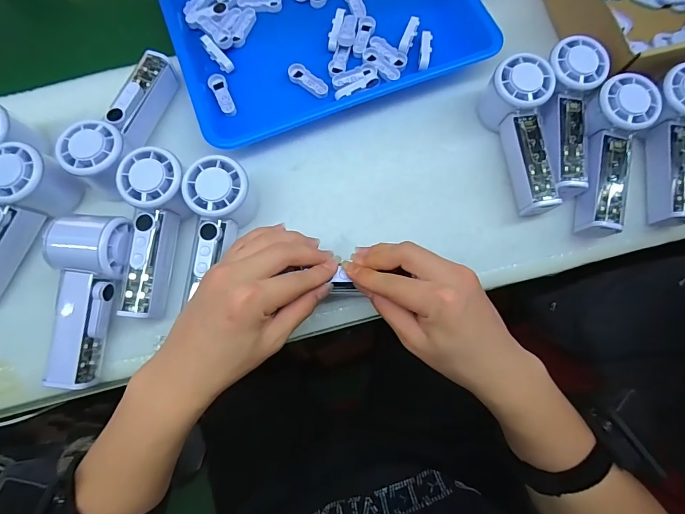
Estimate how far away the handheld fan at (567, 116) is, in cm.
37.0
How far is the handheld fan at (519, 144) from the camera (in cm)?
36.6
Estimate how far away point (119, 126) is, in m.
0.343
